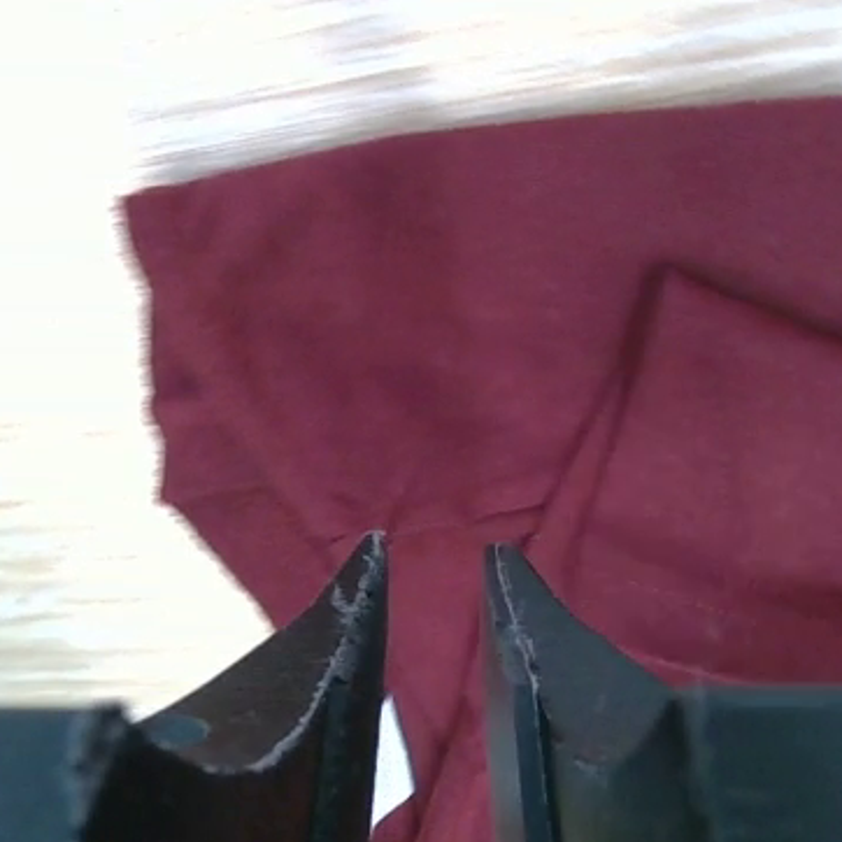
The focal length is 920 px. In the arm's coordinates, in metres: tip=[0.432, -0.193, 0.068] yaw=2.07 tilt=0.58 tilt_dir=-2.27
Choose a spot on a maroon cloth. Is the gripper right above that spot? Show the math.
Maroon cloth: at (822, 384)
Where the gripper would land: (492, 468)
Gap right in the image ≈ 0.063 m
Gap up in the image ≈ 0.023 m
Image right, in the arm's axes = (cos(yaw), sin(yaw)) = (cos(2.07), sin(2.07)) = (-0.479, 0.878)
Image up, in the arm's axes = (-sin(yaw), cos(yaw)) = (-0.878, -0.479)
Move = gap right · image right + gap up · image up = 0.063 · (-0.479, 0.878) + 0.023 · (-0.878, -0.479) = (-0.050, 0.044) m
New position = tip + move = (0.432, -0.193) + (-0.050, 0.044) = (0.382, -0.149) m
Length of the move = √((-0.050)² + 0.044²) = 0.067 m
Lined up (within 0.02 m)? 0.067 ≥ 0.02, so no
